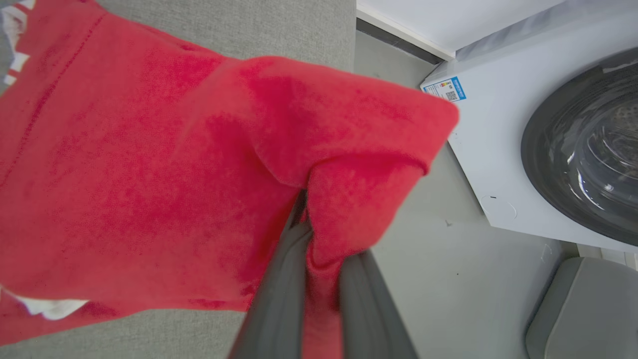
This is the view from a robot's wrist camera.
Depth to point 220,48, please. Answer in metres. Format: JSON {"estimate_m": 0.167}
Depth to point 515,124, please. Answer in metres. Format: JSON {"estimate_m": 0.577}
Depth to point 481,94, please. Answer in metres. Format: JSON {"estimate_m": 0.589}
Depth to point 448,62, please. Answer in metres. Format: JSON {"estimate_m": 0.641}
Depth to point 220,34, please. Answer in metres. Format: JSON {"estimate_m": 0.167}
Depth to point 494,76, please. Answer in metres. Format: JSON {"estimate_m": 0.542}
